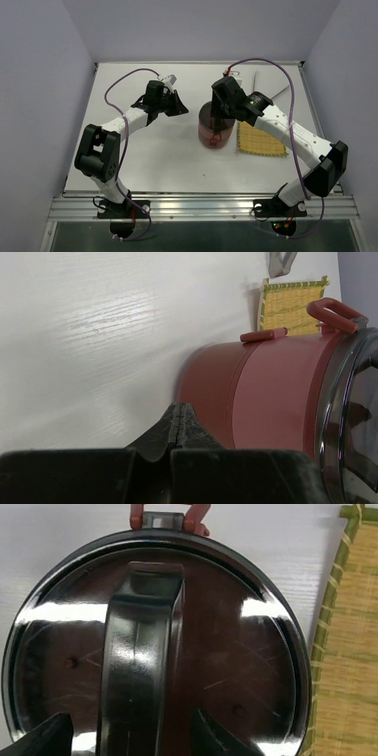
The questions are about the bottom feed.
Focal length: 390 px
Q: In a straight line, how far is the lunch box at (251, 668) from the fingertips (millimeters)? Leave out the unit.
A: 57
